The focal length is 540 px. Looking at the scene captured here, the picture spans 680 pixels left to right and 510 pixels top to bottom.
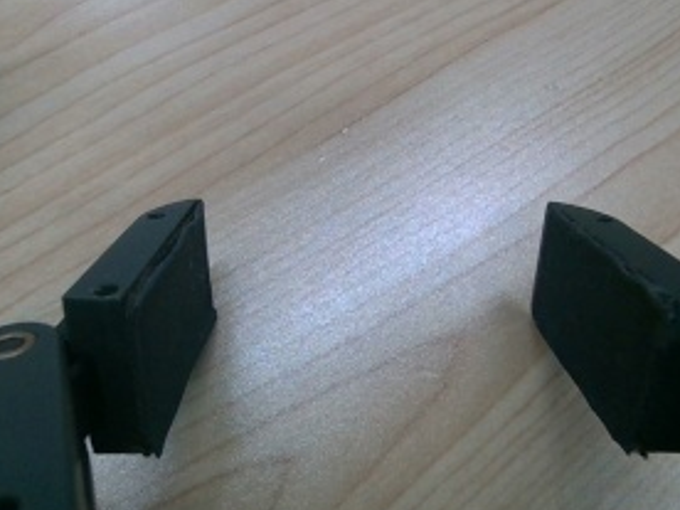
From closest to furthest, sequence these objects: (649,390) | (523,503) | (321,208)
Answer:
(649,390)
(523,503)
(321,208)

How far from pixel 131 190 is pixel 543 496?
0.103 metres

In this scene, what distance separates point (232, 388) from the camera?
0.101 m

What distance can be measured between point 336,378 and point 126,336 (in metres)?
0.047

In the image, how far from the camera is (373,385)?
102 mm

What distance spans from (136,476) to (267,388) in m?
0.027

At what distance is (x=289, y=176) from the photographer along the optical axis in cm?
12.2

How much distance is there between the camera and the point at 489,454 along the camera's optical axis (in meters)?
0.098

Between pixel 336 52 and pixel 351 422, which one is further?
pixel 336 52

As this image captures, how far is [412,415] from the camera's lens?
100 mm

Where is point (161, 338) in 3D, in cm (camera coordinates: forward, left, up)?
(7.4, 2.5, -1.2)

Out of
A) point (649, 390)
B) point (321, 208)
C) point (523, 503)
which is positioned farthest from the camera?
point (321, 208)

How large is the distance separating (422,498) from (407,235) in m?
0.052

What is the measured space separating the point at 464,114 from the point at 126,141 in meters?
0.081

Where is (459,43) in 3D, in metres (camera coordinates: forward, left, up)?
(0.143, -0.032, 0.057)

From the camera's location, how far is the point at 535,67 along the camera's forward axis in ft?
0.460

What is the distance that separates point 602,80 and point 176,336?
125 millimetres

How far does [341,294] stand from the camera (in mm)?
110

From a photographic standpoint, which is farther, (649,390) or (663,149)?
(663,149)

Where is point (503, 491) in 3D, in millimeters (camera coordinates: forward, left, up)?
(95, -29, -42)

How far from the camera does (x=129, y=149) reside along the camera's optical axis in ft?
0.405

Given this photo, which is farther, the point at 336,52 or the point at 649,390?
the point at 336,52

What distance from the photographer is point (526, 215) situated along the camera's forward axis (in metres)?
0.120
